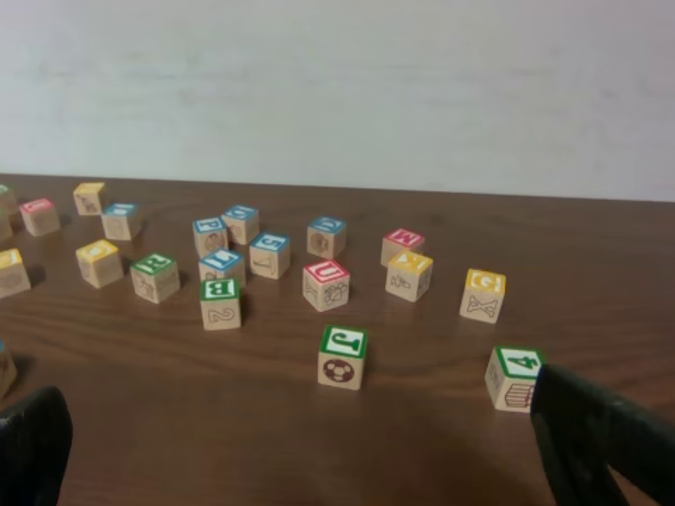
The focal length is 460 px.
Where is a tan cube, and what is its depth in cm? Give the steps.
Location: (97, 255)
Edge pixels: (92, 243), (108, 283)
Size in the image = √((108 − 92)² + (283 − 243)²) = 43 px
True size ≈ 4.1 cm
Depth = focal length × true size ÷ size in the image = 460 × 4.1 ÷ 43 = 43.9 cm
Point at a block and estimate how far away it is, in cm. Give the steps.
Location: (343, 345)
Edge pixels: (337, 387), (346, 327)
Size in the image = √((346 − 337)² + (387 − 327)²) = 61 px
True size ≈ 4.2 cm
Depth = focal length × true size ÷ size in the image = 460 × 4.2 ÷ 61 = 31.7 cm
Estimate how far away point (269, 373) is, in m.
0.332
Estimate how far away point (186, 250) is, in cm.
47.9
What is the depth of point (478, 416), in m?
0.297
